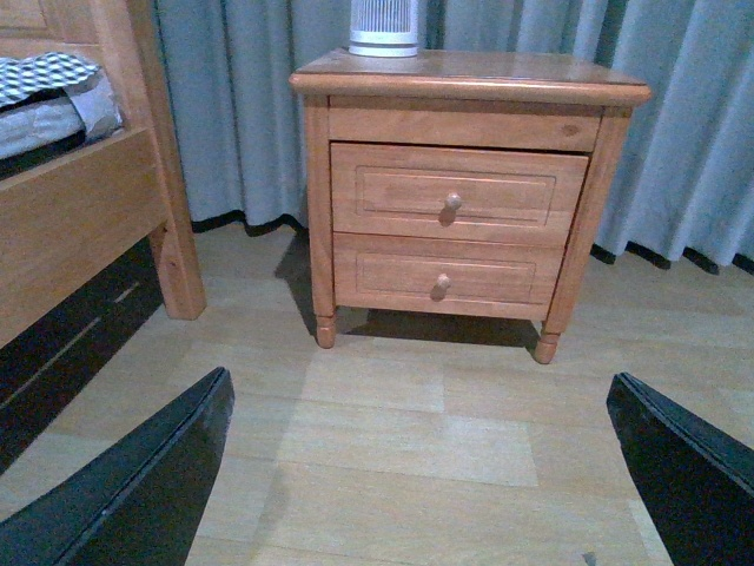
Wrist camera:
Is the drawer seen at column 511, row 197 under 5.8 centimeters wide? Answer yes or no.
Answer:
No
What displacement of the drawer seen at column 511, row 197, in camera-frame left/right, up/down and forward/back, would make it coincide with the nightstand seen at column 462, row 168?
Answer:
8 centimeters to the left / 4 centimeters up / 2 centimeters back
